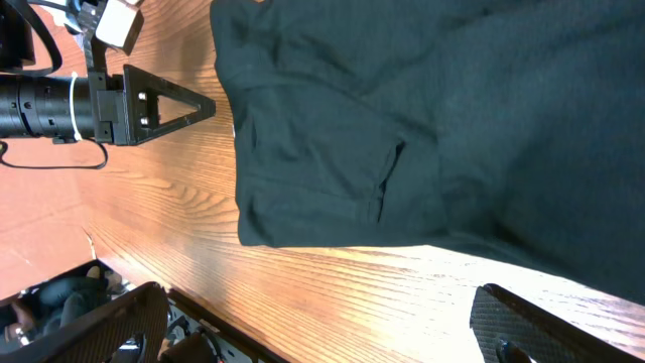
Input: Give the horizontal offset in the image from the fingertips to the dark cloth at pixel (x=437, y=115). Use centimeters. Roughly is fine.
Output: 8 centimeters right
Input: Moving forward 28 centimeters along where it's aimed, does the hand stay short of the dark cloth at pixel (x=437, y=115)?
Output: no
